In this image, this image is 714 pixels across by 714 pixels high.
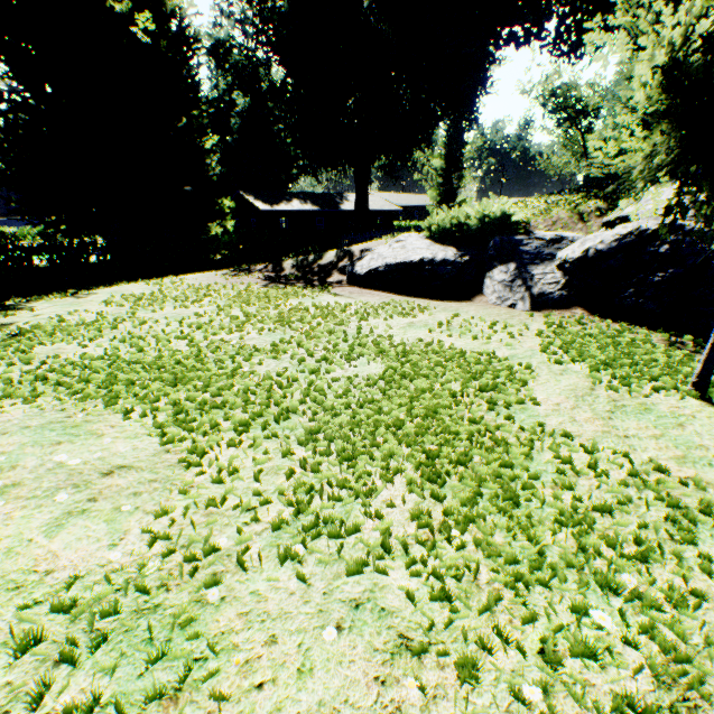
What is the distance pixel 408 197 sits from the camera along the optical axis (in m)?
67.9

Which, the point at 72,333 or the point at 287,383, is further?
the point at 72,333

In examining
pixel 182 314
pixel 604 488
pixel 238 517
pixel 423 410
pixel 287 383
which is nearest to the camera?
pixel 238 517

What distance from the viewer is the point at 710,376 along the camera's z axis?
3791 mm

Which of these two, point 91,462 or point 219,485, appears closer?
point 219,485

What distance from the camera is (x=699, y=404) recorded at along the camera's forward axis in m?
3.78

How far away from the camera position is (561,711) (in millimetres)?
1457

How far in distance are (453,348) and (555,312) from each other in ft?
11.0

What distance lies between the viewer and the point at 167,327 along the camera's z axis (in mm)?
6642

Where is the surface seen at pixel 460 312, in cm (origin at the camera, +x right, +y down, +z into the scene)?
(215, -94, 748)

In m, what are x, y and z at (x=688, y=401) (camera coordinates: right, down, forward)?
(3.55, 0.48, 3.83)

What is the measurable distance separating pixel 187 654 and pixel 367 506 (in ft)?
4.05

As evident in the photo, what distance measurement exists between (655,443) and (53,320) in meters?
9.76

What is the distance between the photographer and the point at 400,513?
2.43 meters

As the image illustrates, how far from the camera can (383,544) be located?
2162 mm

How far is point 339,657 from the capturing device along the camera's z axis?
1.64m

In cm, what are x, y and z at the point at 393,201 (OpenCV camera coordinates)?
(633, -2670, 6146)

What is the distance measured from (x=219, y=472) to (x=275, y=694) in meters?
1.59

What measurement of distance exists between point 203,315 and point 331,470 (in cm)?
564

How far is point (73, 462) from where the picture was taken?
110 inches

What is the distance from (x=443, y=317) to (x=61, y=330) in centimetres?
697

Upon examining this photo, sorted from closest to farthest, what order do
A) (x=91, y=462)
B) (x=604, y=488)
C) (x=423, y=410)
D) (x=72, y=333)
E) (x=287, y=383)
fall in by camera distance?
(x=604, y=488) < (x=91, y=462) < (x=423, y=410) < (x=287, y=383) < (x=72, y=333)

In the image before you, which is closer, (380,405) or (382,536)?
(382,536)
